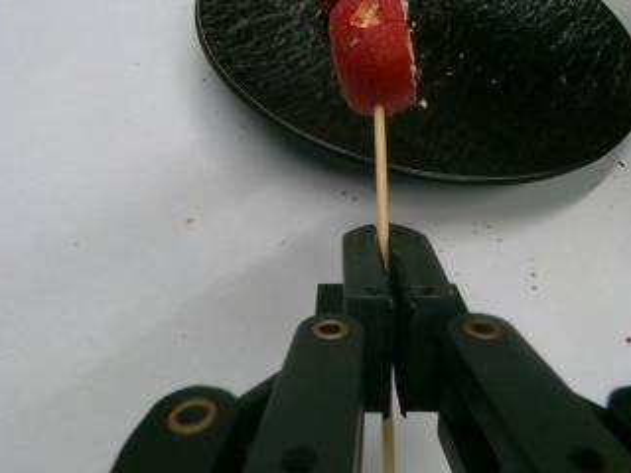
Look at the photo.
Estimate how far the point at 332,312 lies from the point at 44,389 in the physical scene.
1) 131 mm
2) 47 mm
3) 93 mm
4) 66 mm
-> 3
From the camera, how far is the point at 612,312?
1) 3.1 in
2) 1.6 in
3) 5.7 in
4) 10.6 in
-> 3
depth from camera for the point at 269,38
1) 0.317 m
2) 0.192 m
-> 2
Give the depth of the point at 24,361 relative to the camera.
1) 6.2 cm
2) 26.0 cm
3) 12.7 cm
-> 3
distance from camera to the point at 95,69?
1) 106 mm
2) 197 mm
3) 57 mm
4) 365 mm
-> 2
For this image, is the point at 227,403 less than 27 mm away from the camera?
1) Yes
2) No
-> 2
